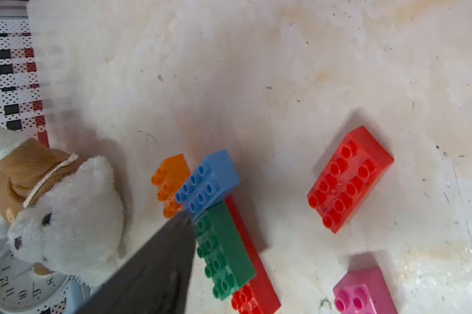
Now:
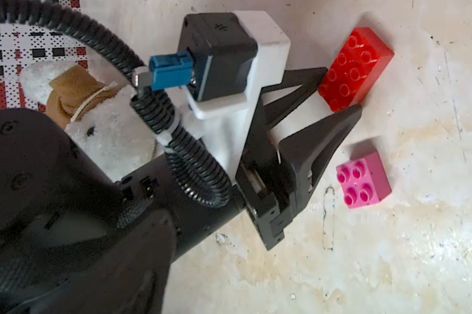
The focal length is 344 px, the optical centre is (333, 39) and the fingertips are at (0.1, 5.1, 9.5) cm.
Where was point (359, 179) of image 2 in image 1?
[362, 310]
